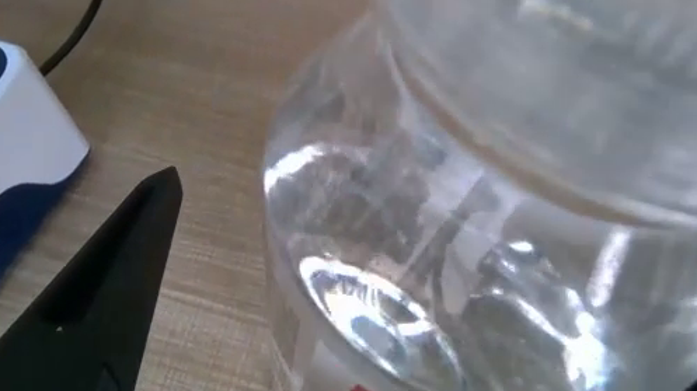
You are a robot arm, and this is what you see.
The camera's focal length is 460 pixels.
[INFO] closer to camera (the spot at [17, 227] vs the spot at [232, 37]): spot at [17, 227]
[INFO] closer to camera (the spot at [317, 146] vs the spot at [66, 353]): spot at [66, 353]
[INFO] measured depth of the spot at [204, 93] (centimetres): 25
[INFO] range to the spot at [435, 166] (centimetres): 24
[INFO] the spot at [236, 147] depth from viewpoint (centimetres): 23
[INFO] distance between the spot at [232, 37] and the spot at [204, 93] (centimetres): 5
[INFO] point-to-point distance the spot at [236, 147]–the spot at [317, 146] (centimetres): 4
